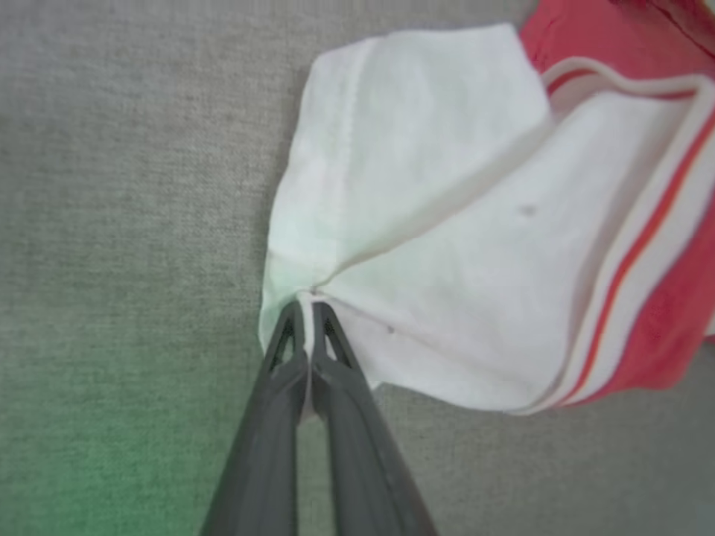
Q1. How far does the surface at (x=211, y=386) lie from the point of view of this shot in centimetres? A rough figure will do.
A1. around 10 centimetres

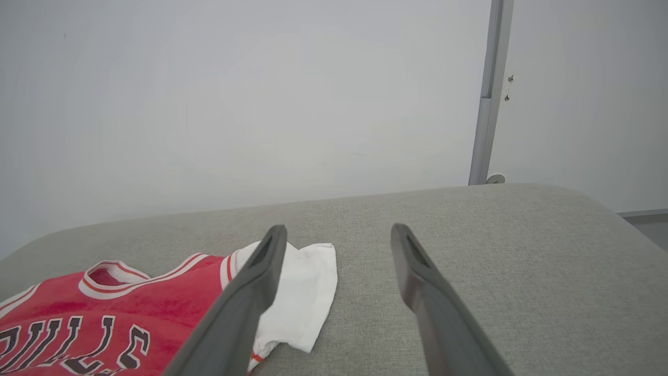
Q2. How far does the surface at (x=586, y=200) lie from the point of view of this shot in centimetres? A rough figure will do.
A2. around 37 centimetres

